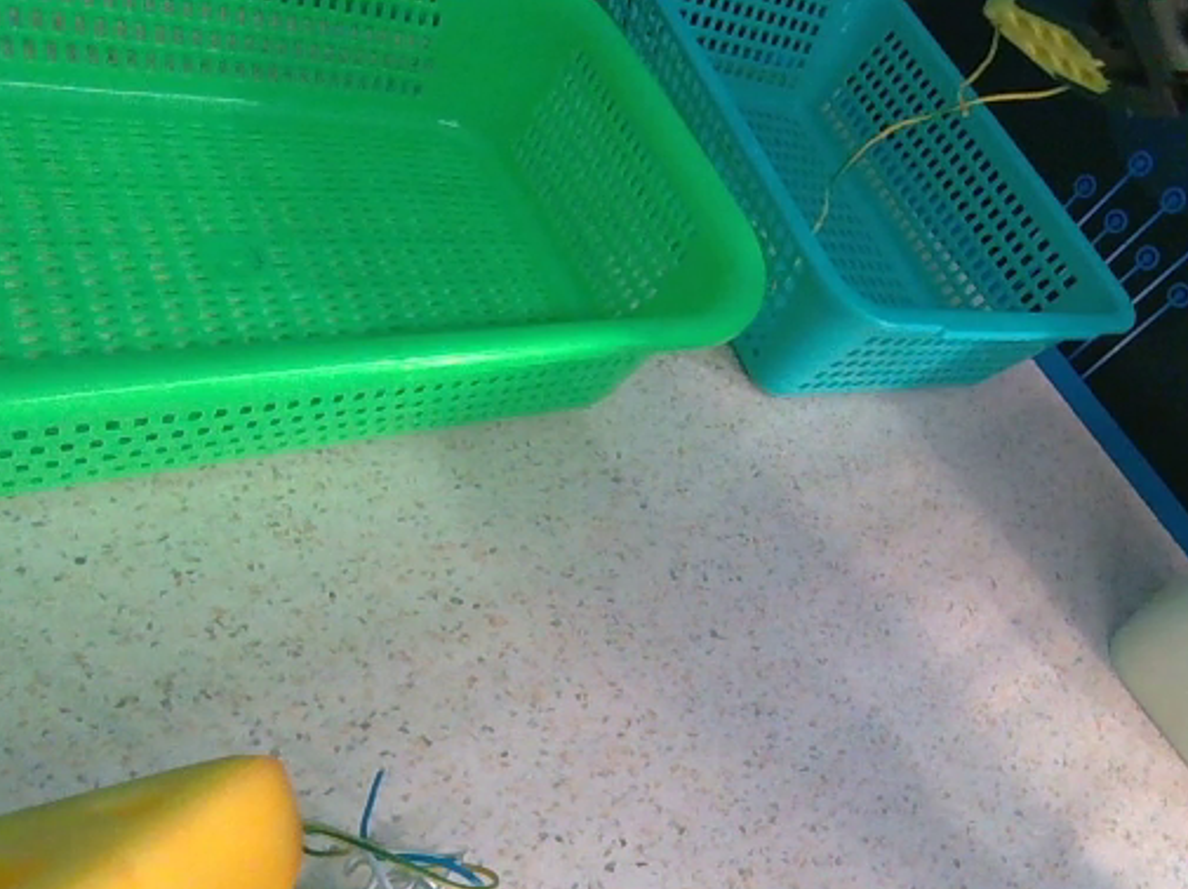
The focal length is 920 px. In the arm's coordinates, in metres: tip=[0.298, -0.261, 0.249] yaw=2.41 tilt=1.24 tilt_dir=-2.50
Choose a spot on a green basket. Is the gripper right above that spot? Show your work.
Green basket: at (335, 177)
Spot straight below the gripper: below the picture
Error right in the picture ~ -0.105 m
Error up in the picture ~ 0.355 m
Picture right, in the arm's axes = (cos(yaw), sin(yaw)) = (cos(2.41), sin(2.41)) = (-0.744, 0.668)
Picture up, in the arm's axes = (-sin(yaw), cos(yaw)) = (-0.668, -0.744)
Move = error right * picture right + error up * picture up = -0.105 * (-0.744, 0.668) + 0.355 * (-0.668, -0.744) = (-0.159, -0.334) m
Goal = tip + move = (0.298, -0.261) + (-0.159, -0.334) = (0.139, -0.595) m
Length of the move = sqrt((-0.159)**2 + (-0.334)**2) = 0.370 m
Lined up (within 0.02 m)? 0.370 >= 0.02, so no
